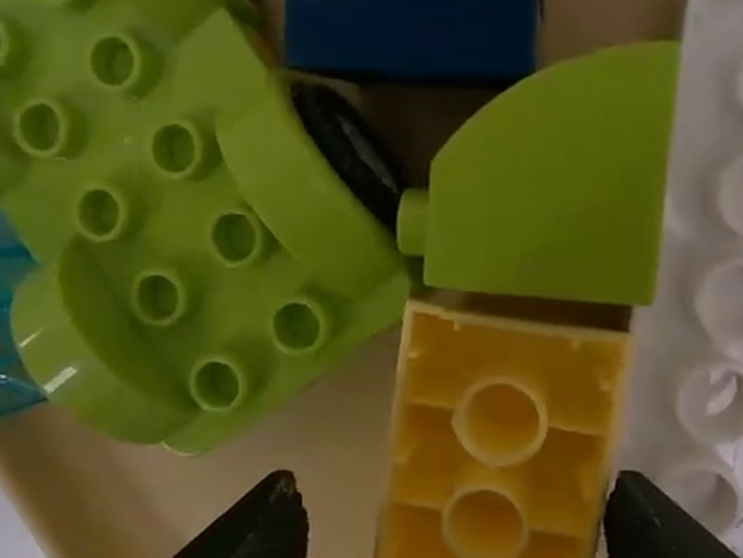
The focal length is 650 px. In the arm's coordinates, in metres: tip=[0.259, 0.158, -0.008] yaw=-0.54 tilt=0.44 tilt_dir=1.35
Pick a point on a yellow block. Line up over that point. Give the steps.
Yellow block: at (502, 474)
Where the gripper would land: (453, 507)
Gap right in the image ≈ 0.008 m
Gap up in the image ≈ 0.010 m
Image right, in the arm's axes = (cos(yaw), sin(yaw)) = (cos(-0.54), sin(-0.54)) = (0.858, -0.514)
Image up, in the arm's axes = (-sin(yaw), cos(yaw)) = (0.514, 0.858)
Move = gap right × image right + gap up × image up = 0.008 × (0.858, -0.514) + 0.010 × (0.514, 0.858) = (0.012, 0.004) m
New position = tip + move = (0.259, 0.158) + (0.012, 0.004) = (0.271, 0.162) m
Length of the move = √(0.012² + 0.004²) = 0.013 m
Lined up before moving (within 0.02 m)? 0.013 < 0.02, so yes
